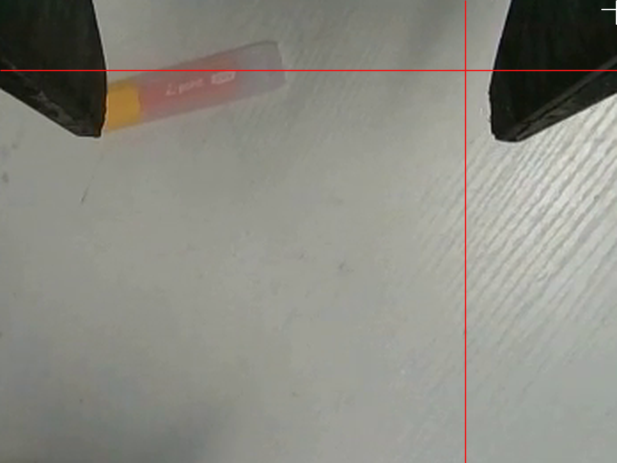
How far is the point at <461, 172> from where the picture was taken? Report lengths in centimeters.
33.1 cm.
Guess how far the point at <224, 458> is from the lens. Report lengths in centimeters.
39.8 cm.
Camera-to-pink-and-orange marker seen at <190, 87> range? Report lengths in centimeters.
34.4 cm.
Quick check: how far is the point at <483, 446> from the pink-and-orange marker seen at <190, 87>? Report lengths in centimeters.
23.2 cm.
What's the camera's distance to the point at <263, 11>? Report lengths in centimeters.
33.7 cm.
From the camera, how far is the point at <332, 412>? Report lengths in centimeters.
37.5 cm.
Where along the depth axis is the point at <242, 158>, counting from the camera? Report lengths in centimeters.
35.6 cm.
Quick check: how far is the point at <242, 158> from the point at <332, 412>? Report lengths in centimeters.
14.2 cm.
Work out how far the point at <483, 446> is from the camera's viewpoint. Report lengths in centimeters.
35.8 cm.
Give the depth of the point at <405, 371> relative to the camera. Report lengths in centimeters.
36.0 cm.
